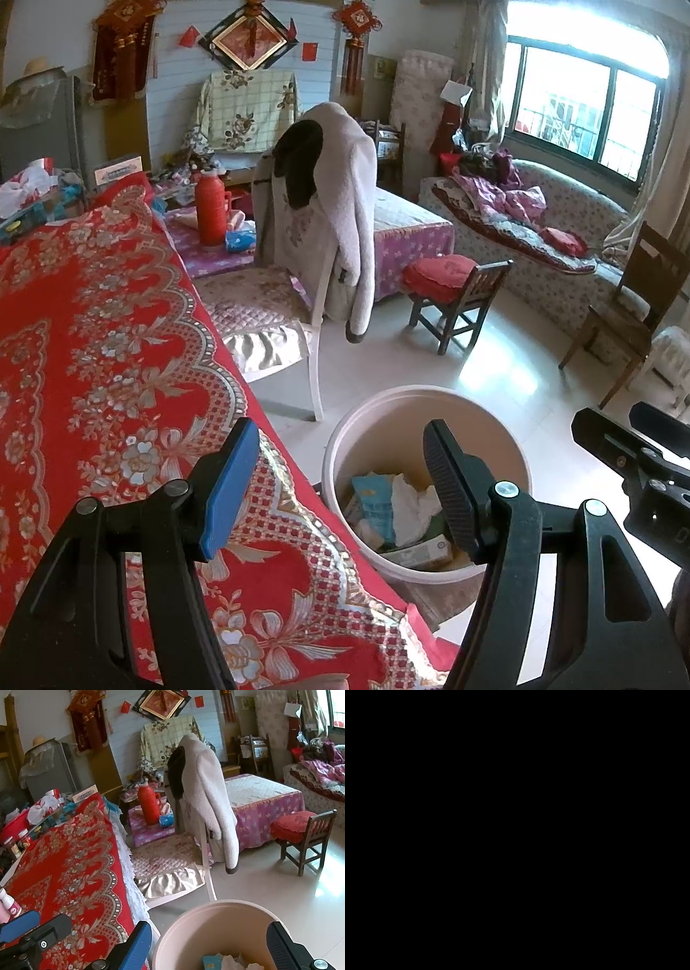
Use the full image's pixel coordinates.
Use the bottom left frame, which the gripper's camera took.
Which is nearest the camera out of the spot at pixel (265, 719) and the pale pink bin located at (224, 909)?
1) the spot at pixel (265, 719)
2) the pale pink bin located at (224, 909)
2)
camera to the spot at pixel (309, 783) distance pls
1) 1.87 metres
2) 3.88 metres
1)
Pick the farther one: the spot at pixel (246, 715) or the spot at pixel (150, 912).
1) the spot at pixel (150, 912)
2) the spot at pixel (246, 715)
2)
